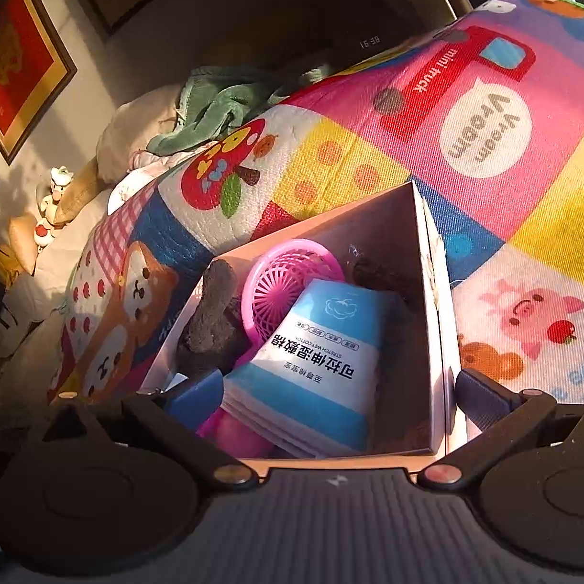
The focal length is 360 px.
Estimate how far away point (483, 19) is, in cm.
26.9
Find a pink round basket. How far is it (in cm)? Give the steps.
Position in the image: (283, 271)
Edge pixels: (242, 317), (326, 249)
Apparent size = √((326 − 242)² + (317 − 249)²) = 108 px
Actual size ≈ 7.1 cm
Distance = focal length × actual size / apparent size = 360 × 7.1 / 108 = 23.7 cm
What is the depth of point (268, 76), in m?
0.77
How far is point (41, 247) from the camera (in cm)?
126.0
